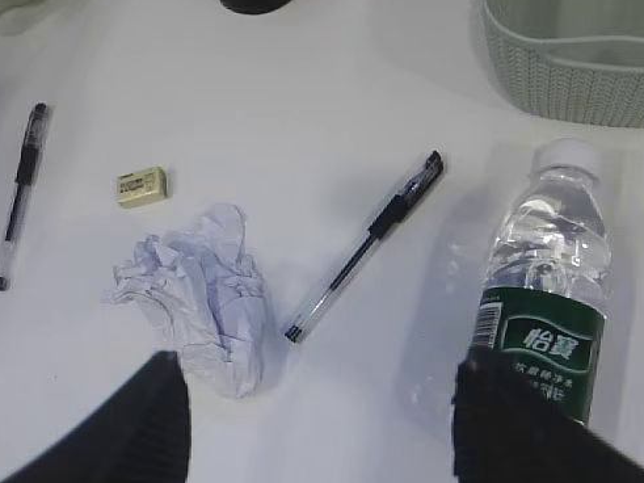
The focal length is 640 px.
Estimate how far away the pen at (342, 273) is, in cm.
40.0
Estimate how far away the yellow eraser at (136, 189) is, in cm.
47.0
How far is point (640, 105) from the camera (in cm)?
35.5
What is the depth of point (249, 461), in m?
0.372
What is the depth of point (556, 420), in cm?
9.1
